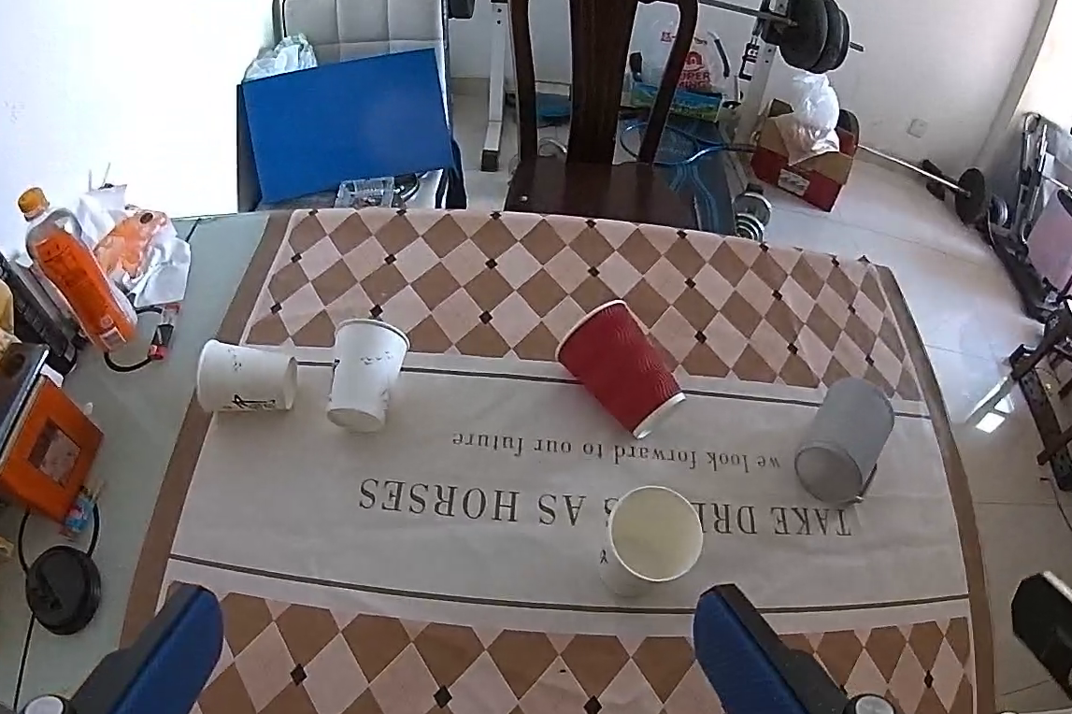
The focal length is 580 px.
<question>Within the frame, could more equal-width items be lined up side by side to the left of the grey mug than to its right?</question>
<answer>Yes.</answer>
<question>If a scanner bar swept this photo starting at its right side, which would it pass over sooner, the white paper cup at (x=652, y=542) or the grey mug?</question>
<answer>The grey mug.</answer>
<question>Were this image turned on its side clockwise, would the black lid be shown below or above the white paper cup at (x=652, y=542)?</question>
<answer>Above.</answer>
